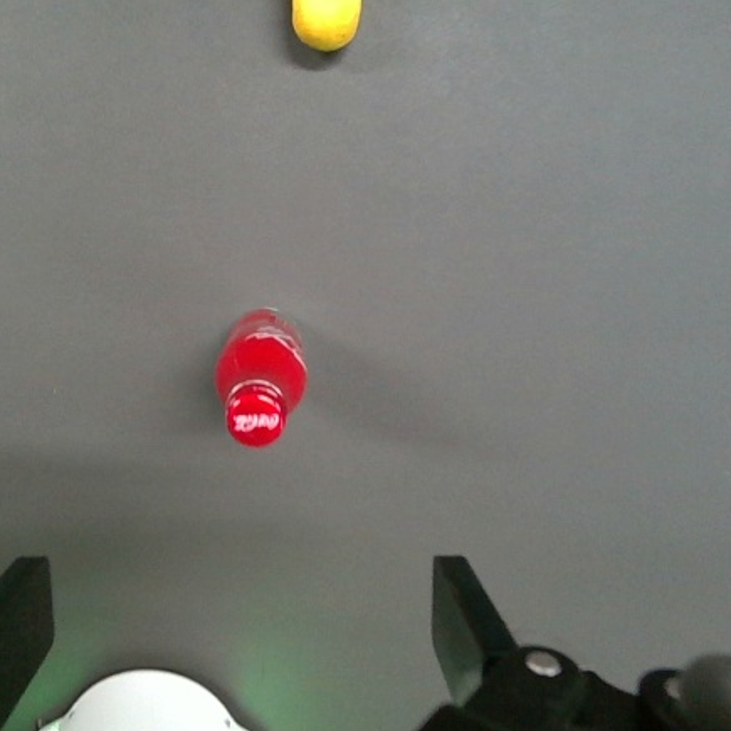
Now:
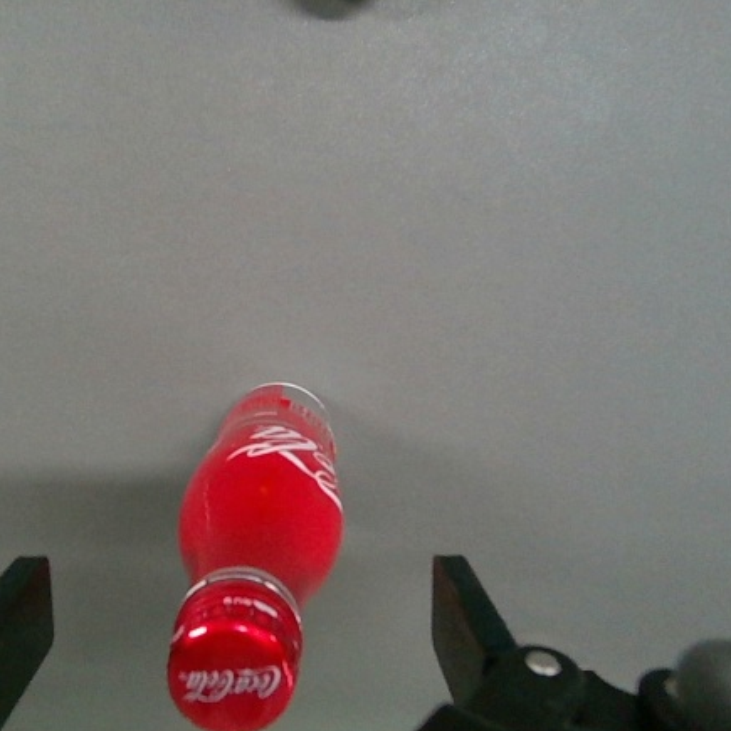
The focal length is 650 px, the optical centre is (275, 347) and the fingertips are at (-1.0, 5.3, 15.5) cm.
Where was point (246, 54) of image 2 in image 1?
[254, 90]
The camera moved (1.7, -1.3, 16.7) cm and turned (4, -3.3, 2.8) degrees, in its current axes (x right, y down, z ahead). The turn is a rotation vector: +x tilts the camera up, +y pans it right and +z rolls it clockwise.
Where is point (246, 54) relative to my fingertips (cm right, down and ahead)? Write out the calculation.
Match in image 1: (254, 90)
Lens distortion: small
Corrected for the turn = (254, 90) rotated by (-4, 3.3, -2.8) degrees = (280, 142)
Shift in y = 142 - 54 = 88 px
Pixels from centre = 142 - 347 = -205 px
Depth = (focal length · move down - pixels from centre · move ahead) / shift = (650 · (-1.3) - (-205) · 16.7) / 88 = (-845 - (-3423.5)) / 88 = 2578.5 / 88 = 29.3 cm
Right of the camera = (x - centre x) · depth / focal length = (246 - 275) · 29.3 / 650 = -1.3 cm
Down from the camera = (y - centre y) · depth / focal length = (54 - 347) · 29.3 / 650 = -13.2 cm
From the fingertips = (right, down, depth) - fingertips = (-1.3, -13.2, 29.3) - (-1.0, 5.3, 15.5) = (-0.3, -18.5, 13.8) cm
Between the fingers? no
